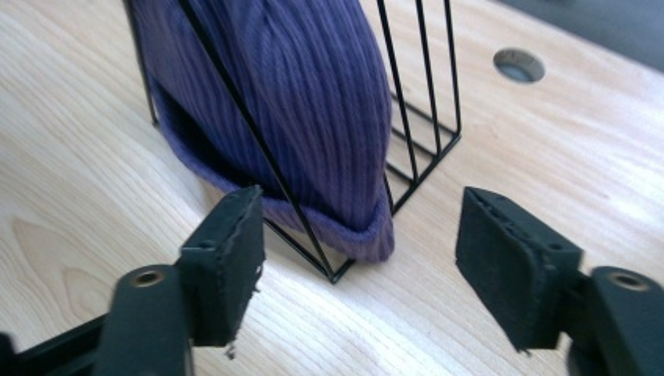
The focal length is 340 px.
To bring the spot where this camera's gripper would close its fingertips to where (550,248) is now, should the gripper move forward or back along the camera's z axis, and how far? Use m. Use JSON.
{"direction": "back", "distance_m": 0.044}

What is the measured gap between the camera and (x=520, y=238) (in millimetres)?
75

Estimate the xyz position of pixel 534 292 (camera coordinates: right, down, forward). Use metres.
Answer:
(0.042, 0.021, 0.069)

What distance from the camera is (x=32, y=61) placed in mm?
299

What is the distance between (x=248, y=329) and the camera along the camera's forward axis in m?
0.20

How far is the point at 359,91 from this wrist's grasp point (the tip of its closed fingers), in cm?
5.1

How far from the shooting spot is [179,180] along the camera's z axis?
24.7 centimetres

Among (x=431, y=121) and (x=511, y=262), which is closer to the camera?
(x=511, y=262)

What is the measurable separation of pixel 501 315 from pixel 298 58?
4.26 inches

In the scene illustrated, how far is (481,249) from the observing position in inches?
3.50

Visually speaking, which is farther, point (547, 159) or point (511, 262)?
point (547, 159)

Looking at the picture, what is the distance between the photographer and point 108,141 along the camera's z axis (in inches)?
10.27

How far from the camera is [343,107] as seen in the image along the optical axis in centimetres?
13.8

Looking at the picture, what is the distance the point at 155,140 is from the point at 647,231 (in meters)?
0.37

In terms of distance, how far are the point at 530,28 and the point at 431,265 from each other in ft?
0.97

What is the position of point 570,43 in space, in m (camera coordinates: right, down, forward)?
(0.248, -0.150, 0.350)

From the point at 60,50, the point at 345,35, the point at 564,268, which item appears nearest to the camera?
the point at 564,268

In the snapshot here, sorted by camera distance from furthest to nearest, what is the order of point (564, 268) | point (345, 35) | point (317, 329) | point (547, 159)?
point (547, 159) > point (317, 329) > point (345, 35) > point (564, 268)

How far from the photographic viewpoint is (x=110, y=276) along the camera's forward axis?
21.1 cm

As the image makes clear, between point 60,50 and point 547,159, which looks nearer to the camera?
point 547,159

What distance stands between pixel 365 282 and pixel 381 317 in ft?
0.07

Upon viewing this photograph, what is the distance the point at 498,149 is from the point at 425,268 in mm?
124

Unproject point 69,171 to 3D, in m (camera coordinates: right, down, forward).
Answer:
(-0.191, -0.012, 0.247)

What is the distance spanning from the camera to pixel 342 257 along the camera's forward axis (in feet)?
0.73

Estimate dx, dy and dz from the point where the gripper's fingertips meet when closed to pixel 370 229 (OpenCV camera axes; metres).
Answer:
(0.012, 0.016, 0.071)

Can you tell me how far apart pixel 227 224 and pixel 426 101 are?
0.862 feet

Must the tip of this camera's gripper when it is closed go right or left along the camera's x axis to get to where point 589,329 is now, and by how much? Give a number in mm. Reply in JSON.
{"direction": "right", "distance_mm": 40}
